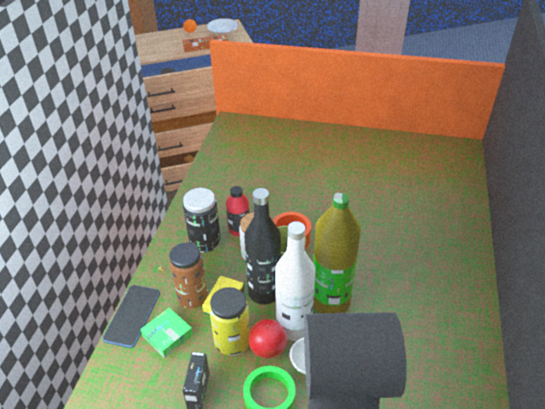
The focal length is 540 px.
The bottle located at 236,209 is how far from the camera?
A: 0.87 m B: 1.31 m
B
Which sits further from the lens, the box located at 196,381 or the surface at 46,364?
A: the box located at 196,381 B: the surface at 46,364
B
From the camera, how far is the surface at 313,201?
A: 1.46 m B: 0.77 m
A
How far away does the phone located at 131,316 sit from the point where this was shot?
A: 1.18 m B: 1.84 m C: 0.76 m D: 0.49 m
A
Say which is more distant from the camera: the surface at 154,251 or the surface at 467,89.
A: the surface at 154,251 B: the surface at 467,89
B
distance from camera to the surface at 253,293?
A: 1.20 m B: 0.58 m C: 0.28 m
A
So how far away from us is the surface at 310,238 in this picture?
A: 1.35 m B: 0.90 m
A
